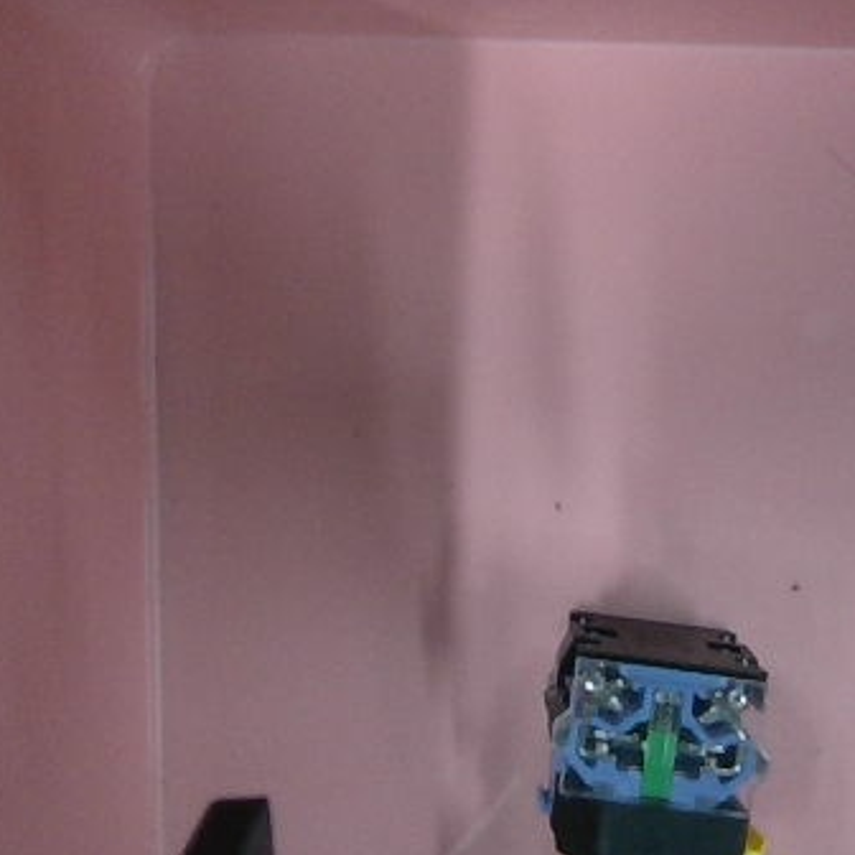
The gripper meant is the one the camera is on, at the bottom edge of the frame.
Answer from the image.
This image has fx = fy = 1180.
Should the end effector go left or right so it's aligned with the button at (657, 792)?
right

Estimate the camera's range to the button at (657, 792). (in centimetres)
19.7 cm

